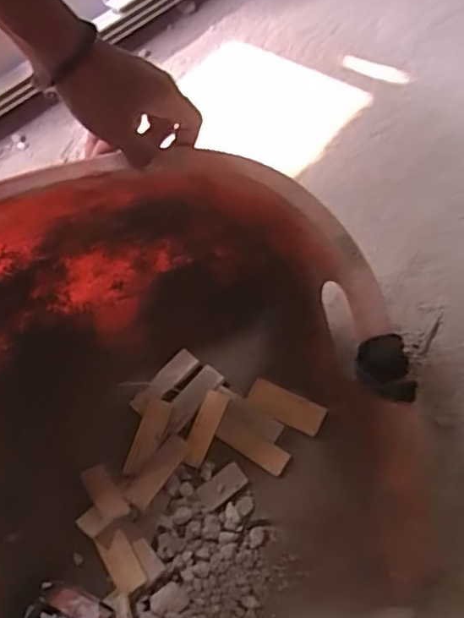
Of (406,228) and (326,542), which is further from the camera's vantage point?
(406,228)

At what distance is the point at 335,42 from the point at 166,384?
56.6 centimetres

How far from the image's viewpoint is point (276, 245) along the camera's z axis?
0.53m

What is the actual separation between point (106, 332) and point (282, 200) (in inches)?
8.54

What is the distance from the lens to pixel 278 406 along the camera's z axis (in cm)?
55.1

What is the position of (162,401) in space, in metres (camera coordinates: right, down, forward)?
(-0.064, 0.086, 0.557)

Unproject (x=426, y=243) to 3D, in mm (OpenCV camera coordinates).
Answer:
(211, -71, 689)

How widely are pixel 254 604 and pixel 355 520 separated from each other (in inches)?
4.11

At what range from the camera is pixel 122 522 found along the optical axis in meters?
0.50

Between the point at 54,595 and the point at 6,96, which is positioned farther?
the point at 6,96

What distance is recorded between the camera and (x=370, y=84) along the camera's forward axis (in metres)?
0.82

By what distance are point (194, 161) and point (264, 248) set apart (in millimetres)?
97

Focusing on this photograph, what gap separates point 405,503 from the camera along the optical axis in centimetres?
49.5

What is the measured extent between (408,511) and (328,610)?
99mm

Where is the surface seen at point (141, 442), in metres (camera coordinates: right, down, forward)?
(-0.081, 0.120, 0.540)

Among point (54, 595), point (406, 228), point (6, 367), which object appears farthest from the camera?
point (406, 228)

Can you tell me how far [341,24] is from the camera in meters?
0.88

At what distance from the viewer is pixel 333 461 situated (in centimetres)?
52.5

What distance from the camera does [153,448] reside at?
0.54 metres

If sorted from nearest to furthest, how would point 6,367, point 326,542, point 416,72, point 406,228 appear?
1. point 326,542
2. point 6,367
3. point 406,228
4. point 416,72

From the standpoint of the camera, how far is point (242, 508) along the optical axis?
0.52 meters

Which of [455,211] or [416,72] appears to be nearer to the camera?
[455,211]

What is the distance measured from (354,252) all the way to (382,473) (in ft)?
0.59
